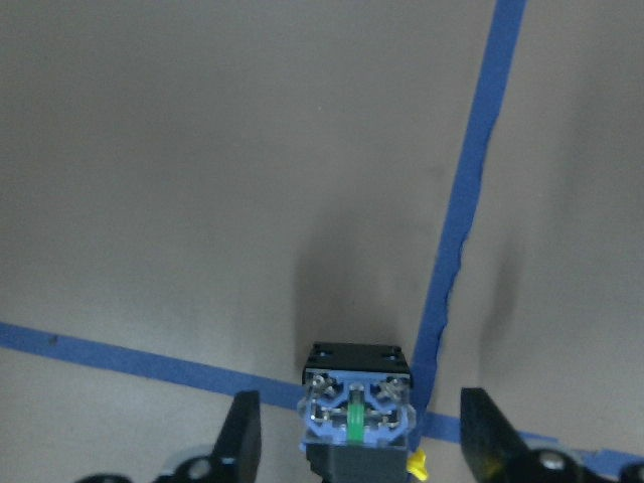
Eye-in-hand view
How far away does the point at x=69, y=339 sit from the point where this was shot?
Roughly 17.6 cm.
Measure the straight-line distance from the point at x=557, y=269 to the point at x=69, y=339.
Roughly 18.0 cm.
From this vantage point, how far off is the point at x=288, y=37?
Roughly 16.0 cm.
